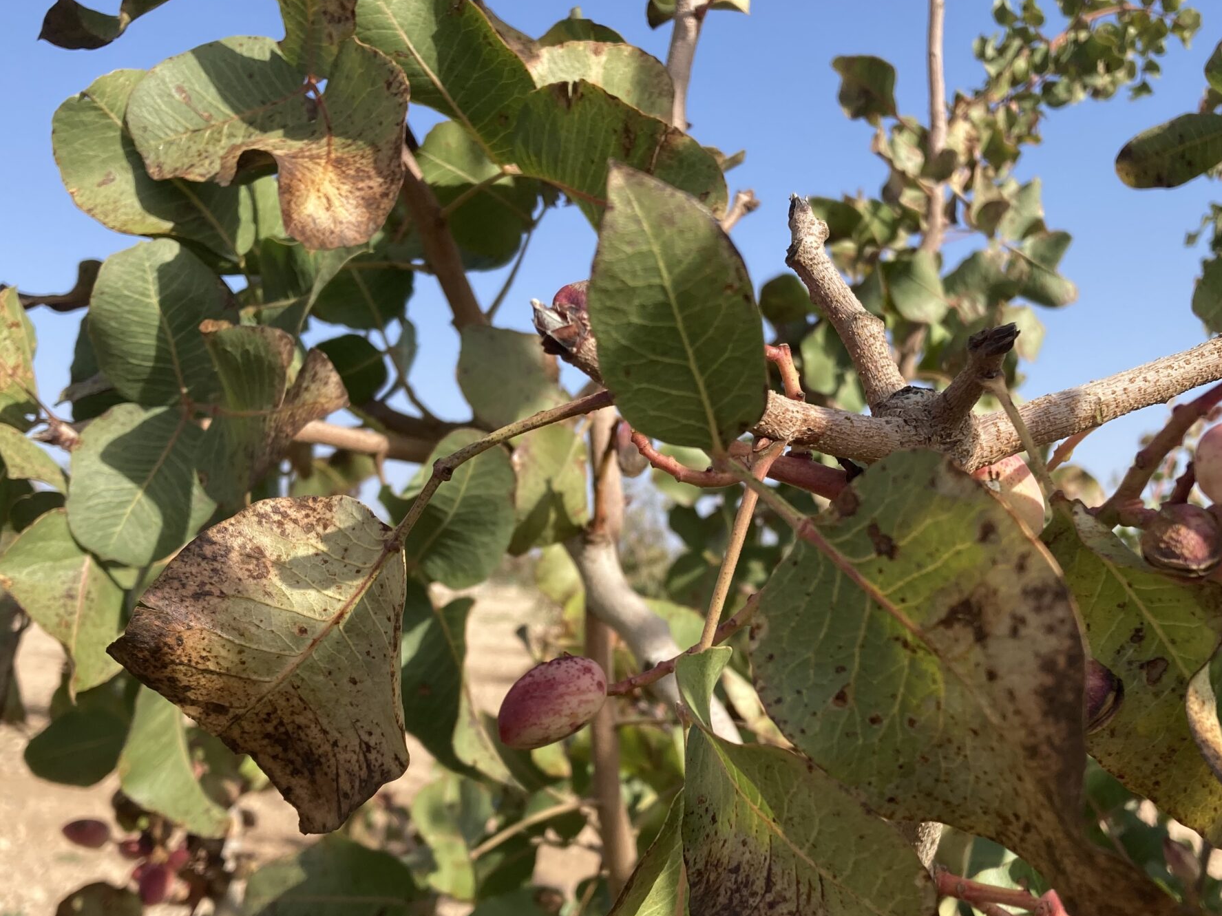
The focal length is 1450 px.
The tree branch at <1040, 411> is at a depth of 8.3 inches.
Checking the green leaf at <943, 672> against the curled dry leaf at <286, 645>, the farther from the camera turns out to be the curled dry leaf.
The leaf stem at <489, 443> is at a depth of 7.5 inches.
The range from the camera to the spot at <693, 374> is 7.4 inches.
In this image, the depth of the spot at <1003, 678> is roughly 6.7 inches.
The distance from the camera to the spot at <1134, 711> comes out to 8.0 inches.
The Euclidean distance from the leaf stem at <489, 443> to the curled dry leaf at <286, 645> measures 2.1 inches.
From the lens, the spot at <1161, 592> is about 7.9 inches away.
